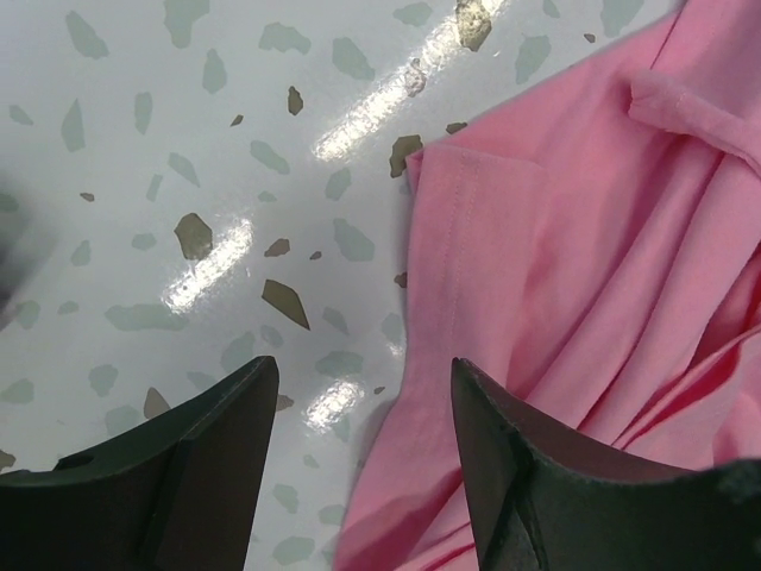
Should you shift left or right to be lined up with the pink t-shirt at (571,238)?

right

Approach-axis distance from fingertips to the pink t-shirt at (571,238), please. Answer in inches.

2.8in

